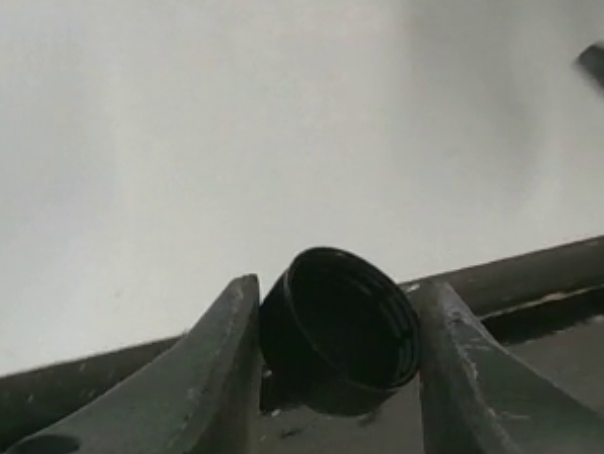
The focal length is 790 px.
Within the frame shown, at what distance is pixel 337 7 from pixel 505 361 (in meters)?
0.161

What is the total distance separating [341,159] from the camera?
0.254m

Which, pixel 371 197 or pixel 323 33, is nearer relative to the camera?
pixel 323 33

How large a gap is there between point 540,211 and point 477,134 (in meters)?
0.042

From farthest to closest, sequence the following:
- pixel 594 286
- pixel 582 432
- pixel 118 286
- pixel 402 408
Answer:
pixel 594 286 > pixel 402 408 > pixel 118 286 > pixel 582 432

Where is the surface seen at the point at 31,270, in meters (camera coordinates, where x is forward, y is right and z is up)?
(0.230, -0.077, -0.012)

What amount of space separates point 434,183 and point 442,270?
0.107ft

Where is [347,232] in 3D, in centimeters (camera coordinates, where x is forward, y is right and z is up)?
(26.2, 1.5, -0.2)

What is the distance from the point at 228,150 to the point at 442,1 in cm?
8.5

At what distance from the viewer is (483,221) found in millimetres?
280

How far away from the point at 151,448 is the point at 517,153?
225mm

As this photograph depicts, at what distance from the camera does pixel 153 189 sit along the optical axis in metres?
0.236

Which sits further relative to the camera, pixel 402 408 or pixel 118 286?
pixel 402 408

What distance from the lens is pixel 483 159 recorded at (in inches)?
10.75

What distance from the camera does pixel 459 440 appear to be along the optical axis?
9.9 cm

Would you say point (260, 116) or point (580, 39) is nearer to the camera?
point (260, 116)

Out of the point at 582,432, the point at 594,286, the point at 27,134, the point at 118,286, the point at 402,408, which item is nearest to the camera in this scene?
the point at 582,432

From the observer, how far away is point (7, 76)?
21.4cm

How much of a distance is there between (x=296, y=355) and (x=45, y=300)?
0.396ft

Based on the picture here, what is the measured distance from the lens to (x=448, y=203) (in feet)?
0.896

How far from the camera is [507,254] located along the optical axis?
288mm

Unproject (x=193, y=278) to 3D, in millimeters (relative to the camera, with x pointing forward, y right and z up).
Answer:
(248, -33, -16)

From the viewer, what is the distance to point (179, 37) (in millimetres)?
227
